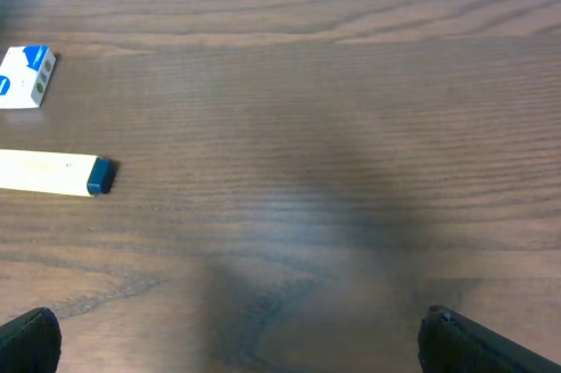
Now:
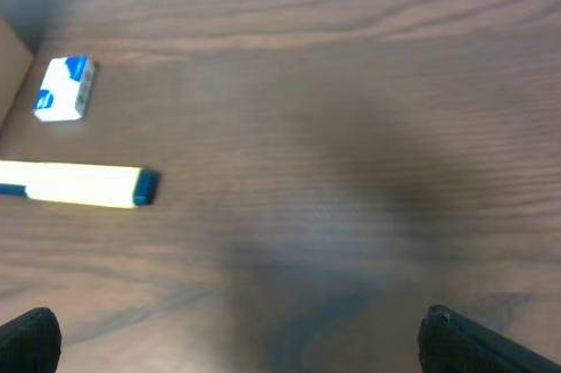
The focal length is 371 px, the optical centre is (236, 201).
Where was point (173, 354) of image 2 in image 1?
[124, 344]
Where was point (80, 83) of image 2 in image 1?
[38, 72]
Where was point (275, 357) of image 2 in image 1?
[231, 345]
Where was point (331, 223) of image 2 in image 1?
[290, 212]
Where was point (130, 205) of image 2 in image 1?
[85, 193]
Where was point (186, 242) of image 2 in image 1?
[142, 231]
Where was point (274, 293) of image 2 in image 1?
[231, 281]
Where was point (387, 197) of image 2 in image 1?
[344, 188]
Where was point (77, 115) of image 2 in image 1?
[34, 103]
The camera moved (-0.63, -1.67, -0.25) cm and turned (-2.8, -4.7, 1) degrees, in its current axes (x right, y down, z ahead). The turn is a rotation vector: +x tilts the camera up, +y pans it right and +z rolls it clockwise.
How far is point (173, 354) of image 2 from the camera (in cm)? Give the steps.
Match in image 1: (124, 344)
Lens distortion: small
Without the rotation = (124, 344) rotated by (2.8, 4.7, -1) degrees = (160, 322)
Parallax in y = 322 - 354 = -32 px
Pixels from centre = 322 - 201 = 121 px
Depth = (focal length × move down - pixels from centre × move ahead) / parallax = (371 × (-1.67) - 121 × (-0.25)) / (-32) = (-619.57 - (-30.25)) / (-32) = -589.32 / (-32) = 18.4 cm
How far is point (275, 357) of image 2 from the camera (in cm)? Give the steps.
Match in image 1: (231, 345)
Lens distortion: small
Without the rotation = (231, 345) rotated by (2.8, 4.7, -1) degrees = (264, 325)
Parallax in y = 325 - 357 = -32 px
Pixels from centre = 325 - 201 = 124 px
Depth = (focal length × move down - pixels from centre × move ahead) / parallax = (371 × (-1.67) - 124 × (-0.25)) / (-32) = (-619.57 - (-31)) / (-32) = -588.57 / (-32) = 18.4 cm
